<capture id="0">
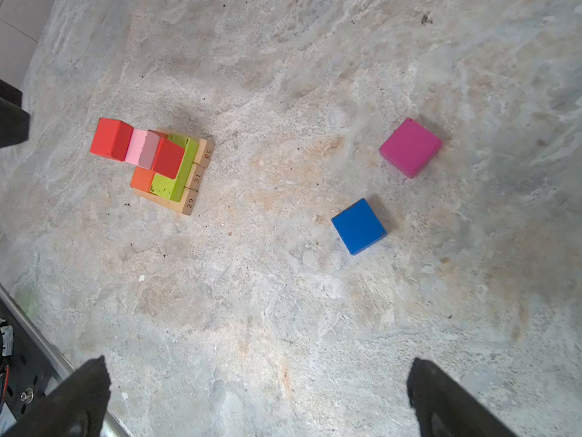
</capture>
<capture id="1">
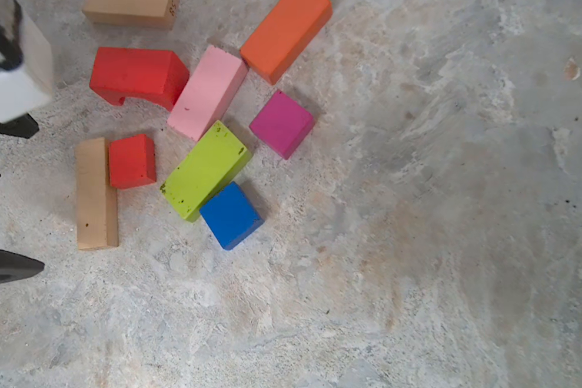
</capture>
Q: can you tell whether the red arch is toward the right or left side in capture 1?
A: Left.
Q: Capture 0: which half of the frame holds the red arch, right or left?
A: Left.
